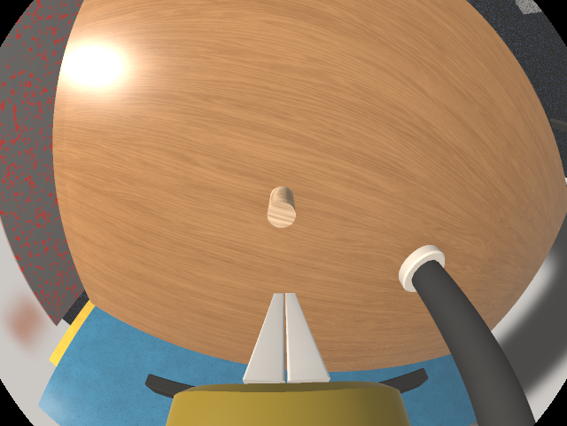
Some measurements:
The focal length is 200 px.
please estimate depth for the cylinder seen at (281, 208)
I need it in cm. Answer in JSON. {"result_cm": 19.1}
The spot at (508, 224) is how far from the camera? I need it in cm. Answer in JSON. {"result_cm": 26.1}
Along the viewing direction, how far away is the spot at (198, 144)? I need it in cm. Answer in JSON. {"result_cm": 21.0}
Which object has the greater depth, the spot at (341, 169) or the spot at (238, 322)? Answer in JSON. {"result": "spot at (238, 322)"}
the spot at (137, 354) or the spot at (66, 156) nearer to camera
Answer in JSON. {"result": "spot at (66, 156)"}
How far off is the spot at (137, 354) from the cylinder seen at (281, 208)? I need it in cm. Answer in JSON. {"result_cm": 57.3}
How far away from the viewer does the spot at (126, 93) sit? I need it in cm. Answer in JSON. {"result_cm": 17.5}
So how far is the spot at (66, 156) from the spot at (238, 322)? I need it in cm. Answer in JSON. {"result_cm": 44.5}
